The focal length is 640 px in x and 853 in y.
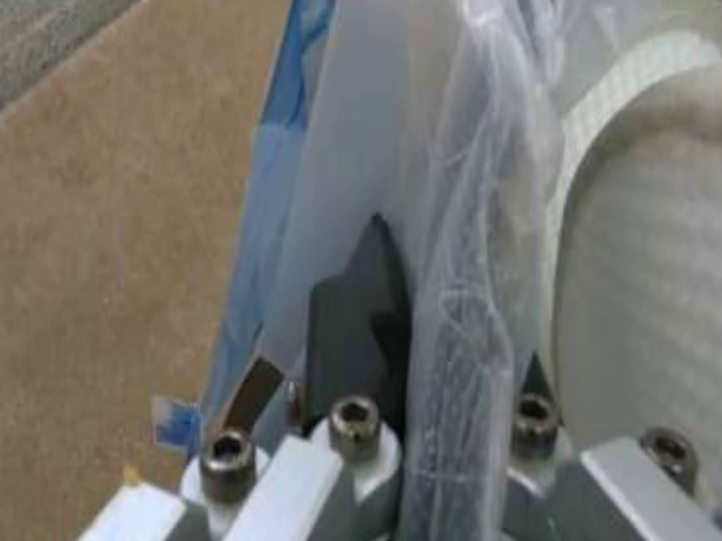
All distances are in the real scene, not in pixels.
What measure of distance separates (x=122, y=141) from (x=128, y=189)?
0.135ft

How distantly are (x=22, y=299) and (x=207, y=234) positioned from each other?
16.3 cm

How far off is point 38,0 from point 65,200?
183 millimetres

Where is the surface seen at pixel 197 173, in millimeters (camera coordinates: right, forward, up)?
(-159, 613, 70)

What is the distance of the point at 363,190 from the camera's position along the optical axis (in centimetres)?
13.5

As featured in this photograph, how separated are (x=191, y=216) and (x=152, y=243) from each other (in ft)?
0.144

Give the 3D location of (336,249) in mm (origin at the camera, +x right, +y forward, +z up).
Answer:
(-6, 143, 4)

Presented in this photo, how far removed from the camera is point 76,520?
0.453m

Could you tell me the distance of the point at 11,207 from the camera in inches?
20.64

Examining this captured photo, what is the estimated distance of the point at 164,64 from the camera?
2.137 feet

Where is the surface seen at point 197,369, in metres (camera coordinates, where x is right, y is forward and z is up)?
(-0.139, 0.536, -0.063)

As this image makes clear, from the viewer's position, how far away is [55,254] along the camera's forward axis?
0.525 m

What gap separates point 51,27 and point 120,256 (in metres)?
0.205

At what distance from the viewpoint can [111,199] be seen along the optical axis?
1.855 ft

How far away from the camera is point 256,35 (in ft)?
2.366

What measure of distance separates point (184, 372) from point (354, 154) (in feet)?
1.418

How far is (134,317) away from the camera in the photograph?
53.2 centimetres

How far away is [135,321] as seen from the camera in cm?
53.0
